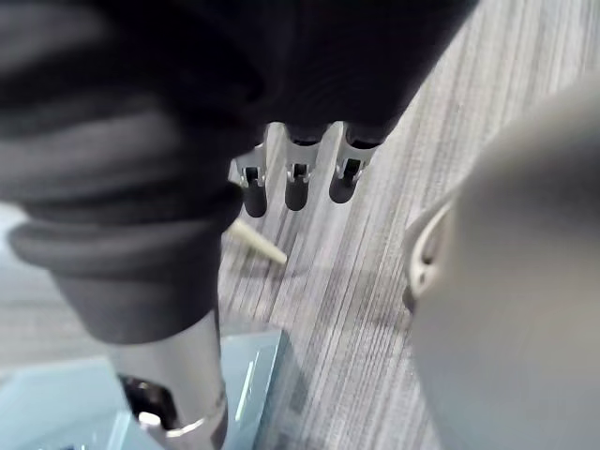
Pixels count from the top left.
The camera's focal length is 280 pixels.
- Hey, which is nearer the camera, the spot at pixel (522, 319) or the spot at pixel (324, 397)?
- The spot at pixel (522, 319).
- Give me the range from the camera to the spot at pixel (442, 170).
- 23.3 inches.
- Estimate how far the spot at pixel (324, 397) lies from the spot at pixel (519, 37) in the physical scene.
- 34.2 inches.
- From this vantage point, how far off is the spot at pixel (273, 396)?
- 23.5 inches.
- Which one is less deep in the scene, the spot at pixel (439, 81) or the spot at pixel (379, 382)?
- The spot at pixel (379, 382).
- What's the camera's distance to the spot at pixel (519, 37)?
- 23.5 inches.
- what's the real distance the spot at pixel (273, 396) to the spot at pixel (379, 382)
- 8.7 inches.
